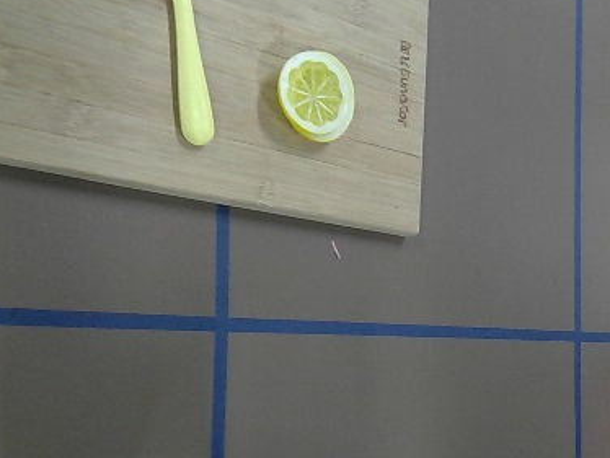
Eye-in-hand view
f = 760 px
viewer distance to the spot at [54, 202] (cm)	46.8
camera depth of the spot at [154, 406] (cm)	48.8
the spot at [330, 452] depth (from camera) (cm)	55.8
